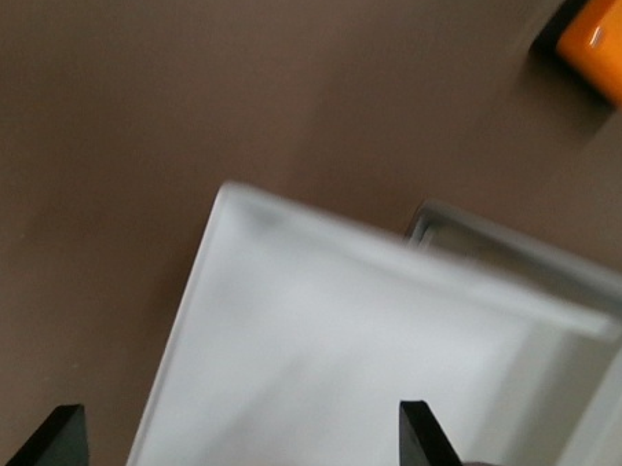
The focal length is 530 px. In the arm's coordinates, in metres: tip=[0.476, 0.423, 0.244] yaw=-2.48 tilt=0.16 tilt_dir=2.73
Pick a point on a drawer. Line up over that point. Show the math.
Drawer: at (248, 340)
Spot straight below the gripper: (238, 290)
Gap right in the image ≈ 0.003 m
Gap up in the image ≈ -0.027 m
Image right, in the arm's axes = (cos(yaw), sin(yaw)) = (cos(-2.48), sin(-2.48)) = (-0.789, -0.614)
Image up, in the arm's axes = (-sin(yaw), cos(yaw)) = (0.614, -0.789)
Move = gap right * image right + gap up * image up = 0.003 * (-0.789, -0.614) + (-0.027) * (0.614, -0.789) = (-0.019, 0.019) m
New position = tip + move = (0.476, 0.423) + (-0.019, 0.019) = (0.457, 0.442) m
Length of the move = sqrt((-0.019)^2 + 0.019^2) = 0.027 m
Already lined up (within 0.02 m)? 0.027 >= 0.02, so no
